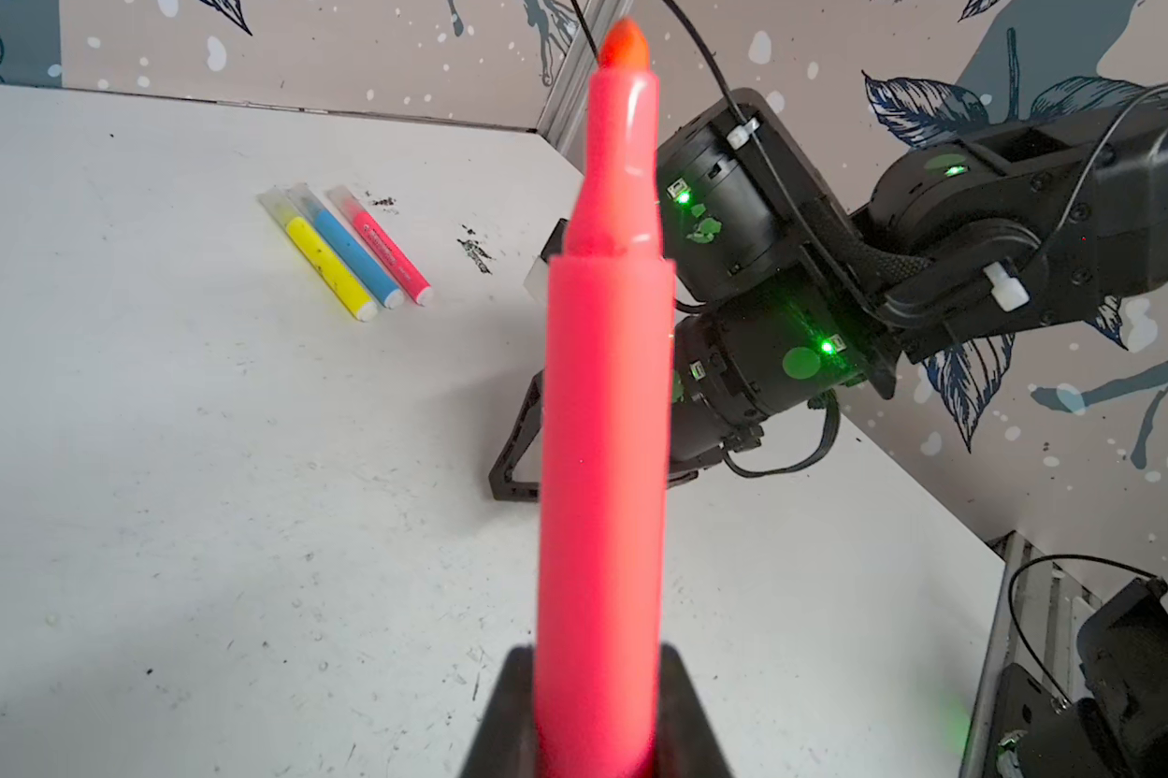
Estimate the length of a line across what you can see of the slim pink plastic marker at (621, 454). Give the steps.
True size ≈ 1.4 cm
Edge pixels: (542, 451), (667, 456)
Size in the image = sqrt((667 - 542)^2 + (456 - 451)^2) = 125 px
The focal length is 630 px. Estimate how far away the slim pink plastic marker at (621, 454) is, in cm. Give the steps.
Depth = focal length * true size / size in the image = 630 * 1.4 / 125 = 7.1 cm
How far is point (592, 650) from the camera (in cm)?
6.8
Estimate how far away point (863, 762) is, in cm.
35.4
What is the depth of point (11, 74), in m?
0.48
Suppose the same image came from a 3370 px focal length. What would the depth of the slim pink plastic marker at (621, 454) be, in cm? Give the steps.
Depth = focal length * true size / size in the image = 3370 * 1.4 / 125 = 37.7 cm
